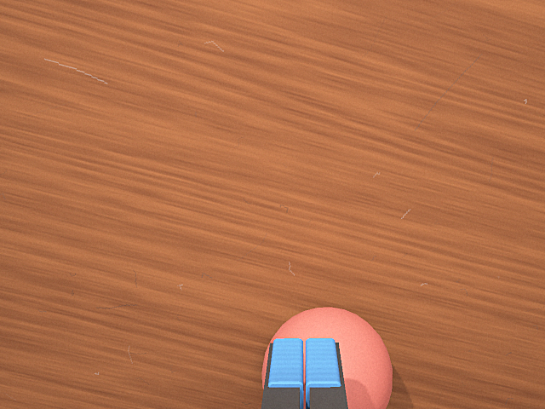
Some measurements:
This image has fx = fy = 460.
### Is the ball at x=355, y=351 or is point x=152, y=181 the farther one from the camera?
point x=152, y=181

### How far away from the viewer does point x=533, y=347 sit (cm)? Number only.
22.3

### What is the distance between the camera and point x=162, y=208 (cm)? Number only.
21.6

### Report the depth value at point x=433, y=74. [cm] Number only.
19.6

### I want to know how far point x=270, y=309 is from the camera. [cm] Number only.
22.5

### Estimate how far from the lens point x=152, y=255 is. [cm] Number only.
22.1

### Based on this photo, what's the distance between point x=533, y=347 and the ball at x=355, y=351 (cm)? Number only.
11.0

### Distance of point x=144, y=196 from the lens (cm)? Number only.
21.5

